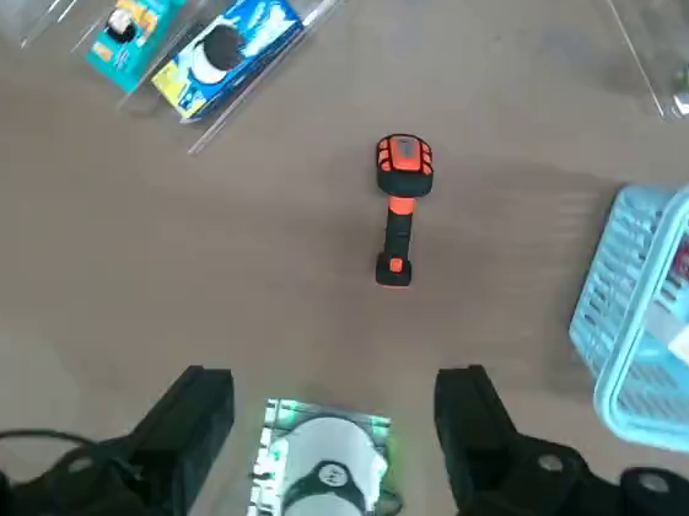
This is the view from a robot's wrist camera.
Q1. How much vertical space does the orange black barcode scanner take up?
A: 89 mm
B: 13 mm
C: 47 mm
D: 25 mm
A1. A: 89 mm

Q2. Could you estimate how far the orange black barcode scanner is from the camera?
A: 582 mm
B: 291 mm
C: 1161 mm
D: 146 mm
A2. A: 582 mm

